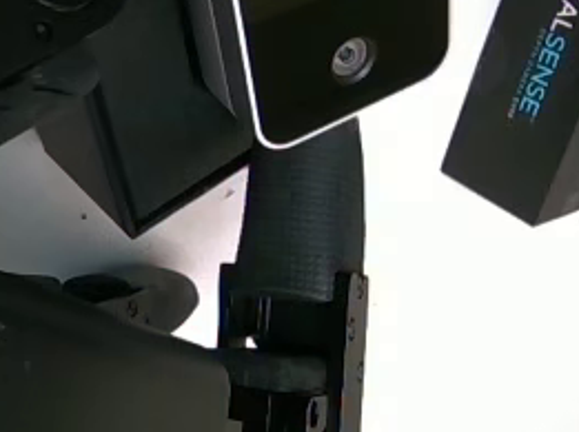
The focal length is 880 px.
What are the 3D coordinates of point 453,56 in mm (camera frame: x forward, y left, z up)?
(285, -52, 52)

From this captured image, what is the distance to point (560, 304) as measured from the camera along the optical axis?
0.470m

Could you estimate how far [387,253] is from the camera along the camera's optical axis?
12.76 inches

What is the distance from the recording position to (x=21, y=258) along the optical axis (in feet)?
0.672

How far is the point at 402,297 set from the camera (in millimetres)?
351

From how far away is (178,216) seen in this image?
0.771 feet

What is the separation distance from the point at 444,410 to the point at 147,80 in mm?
329

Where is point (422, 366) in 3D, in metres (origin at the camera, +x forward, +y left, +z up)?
(0.399, -0.056, -0.065)

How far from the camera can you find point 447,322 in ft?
1.282

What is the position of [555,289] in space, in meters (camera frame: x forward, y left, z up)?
(0.454, -0.128, -0.034)

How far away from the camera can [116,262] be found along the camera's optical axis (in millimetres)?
228

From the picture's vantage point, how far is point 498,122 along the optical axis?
0.971 feet

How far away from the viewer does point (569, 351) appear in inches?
20.33
